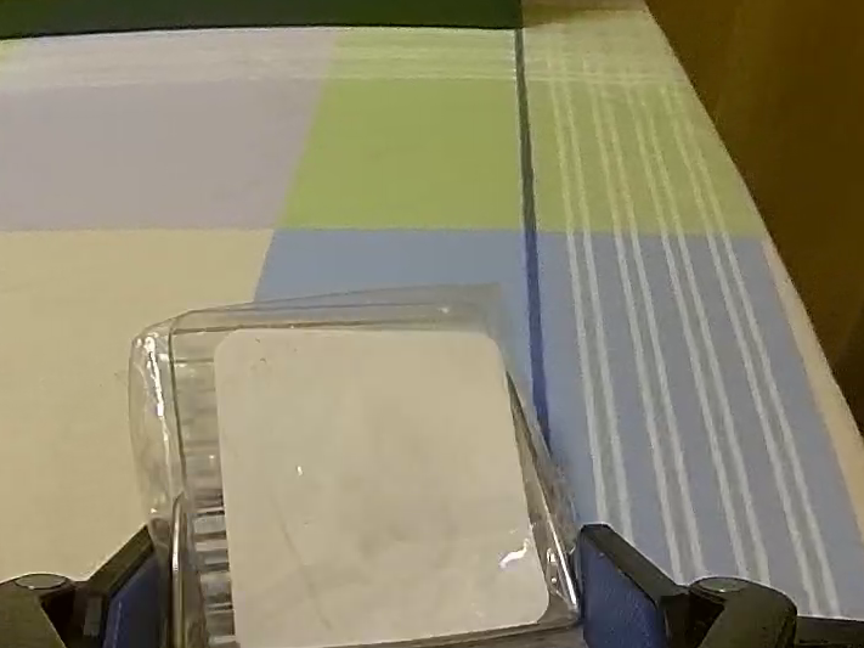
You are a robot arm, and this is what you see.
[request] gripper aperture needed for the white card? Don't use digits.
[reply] Forty-four millimetres.
